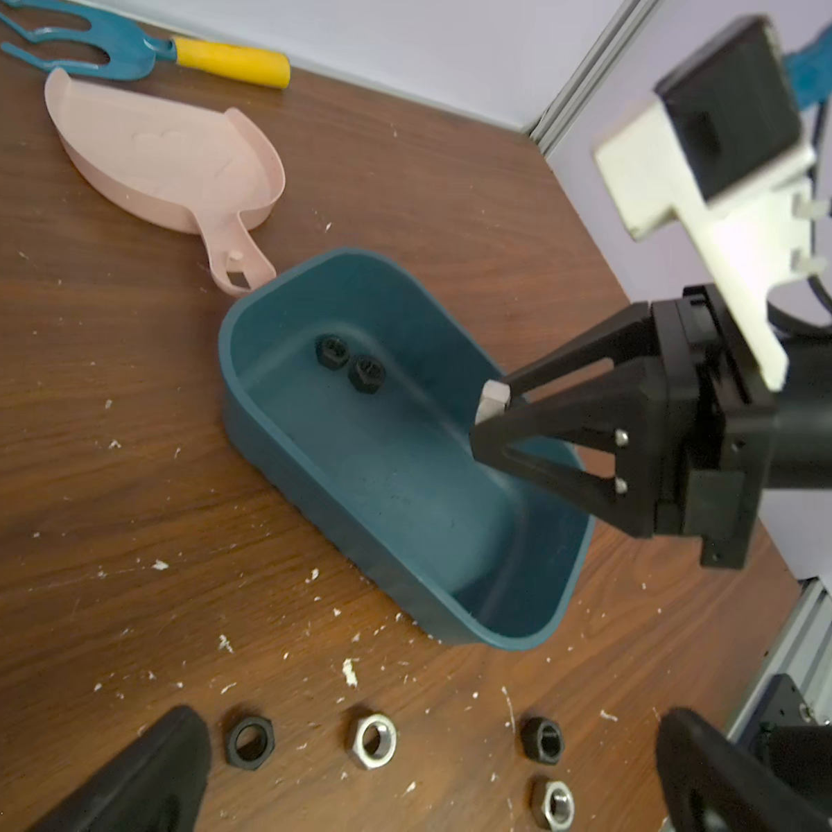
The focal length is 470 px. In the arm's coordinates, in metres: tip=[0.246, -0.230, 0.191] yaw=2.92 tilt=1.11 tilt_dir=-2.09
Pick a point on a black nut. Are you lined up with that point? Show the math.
Black nut: pixel (252, 740)
Where the gripper would land, going straight down: (243, 745)
Gap right in the image: about 0.005 m
Gap up in the image: about 0.002 m
Image right, in the arm's axes = (cos(yaw), sin(yaw)) = (cos(2.92), sin(2.92)) = (-0.976, 0.220)
Image up, in the arm's axes = (-sin(yaw), cos(yaw)) = (-0.220, -0.976)
Move = gap right * image right + gap up * image up = 0.005 * (-0.976, 0.220) + 0.002 * (-0.220, -0.976) = (-0.005, -0.001) m
New position = tip + move = (0.246, -0.230) + (-0.005, -0.001) = (0.241, -0.231) m
Length of the move = sqrt((-0.005)^2 + (-0.001)^2) = 0.005 m
Lined up (within 0.02 m)? 0.005 < 0.02, so yes
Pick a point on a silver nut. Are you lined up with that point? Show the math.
Silver nut: pixel (376, 732)
Where the gripper would land, going straight down: (243, 745)
Gap right in the image: about 0.071 m
Gap up in the image: about 0.007 m
Image right, in the arm's axes = (cos(yaw), sin(yaw)) = (cos(2.92), sin(2.92)) = (-0.976, 0.220)
Image up, in the arm's axes = (-sin(yaw), cos(yaw)) = (-0.220, -0.976)
Move = gap right * image right + gap up * image up = 0.071 * (-0.976, 0.220) + 0.007 * (-0.220, -0.976) = (-0.071, 0.009) m
New position = tip + move = (0.246, -0.230) + (-0.071, 0.009) = (0.175, -0.221) m
Length of the move = sqrt((-0.071)^2 + 0.009^2) = 0.072 m
Lined up (within 0.02 m)? 0.072 >= 0.02, so no
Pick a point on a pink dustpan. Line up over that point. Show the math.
Pink dustpan: pixel (186, 166)
Where the gripper would land, going straight down: (243, 745)
Gap right in the image: about -0.110 m
Gap up in the image: about 0.347 m
Image right, in the arm's axes = (cos(yaw), sin(yaw)) = (cos(2.92), sin(2.92)) = (-0.976, 0.220)
Image up, in the arm's axes = (-sin(yaw), cos(yaw)) = (-0.220, -0.976)
Move = gap right * image right + gap up * image up = -0.110 * (-0.976, 0.220) + 0.347 * (-0.220, -0.976) = (0.031, -0.363) m
New position = tip + move = (0.246, -0.230) + (0.031, -0.363) = (0.277, -0.593) m
Length of the move = sqrt(0.031^2 + (-0.363)^2) = 0.364 m
Lined up to begin with (within 0.02 m)? 0.364 >= 0.02, so no
